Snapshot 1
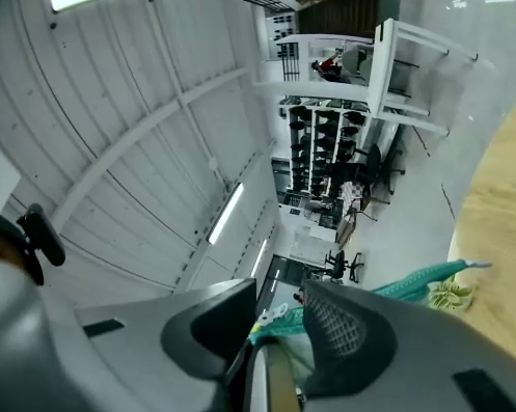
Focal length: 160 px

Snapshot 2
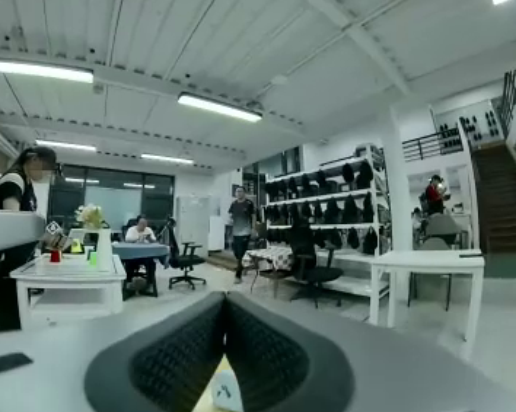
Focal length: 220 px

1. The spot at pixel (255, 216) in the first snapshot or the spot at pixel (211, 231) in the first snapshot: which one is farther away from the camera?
spot at pixel (255, 216) in the first snapshot
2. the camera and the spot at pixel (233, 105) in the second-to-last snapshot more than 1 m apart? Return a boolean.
True
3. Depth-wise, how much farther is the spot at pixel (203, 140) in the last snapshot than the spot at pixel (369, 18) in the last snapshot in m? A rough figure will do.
3.0
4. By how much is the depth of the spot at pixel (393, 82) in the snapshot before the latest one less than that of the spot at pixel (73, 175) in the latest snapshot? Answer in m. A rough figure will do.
2.6
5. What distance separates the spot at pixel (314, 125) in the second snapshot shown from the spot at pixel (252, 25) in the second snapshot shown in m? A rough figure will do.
2.3
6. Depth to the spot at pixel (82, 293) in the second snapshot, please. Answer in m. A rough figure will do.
1.1
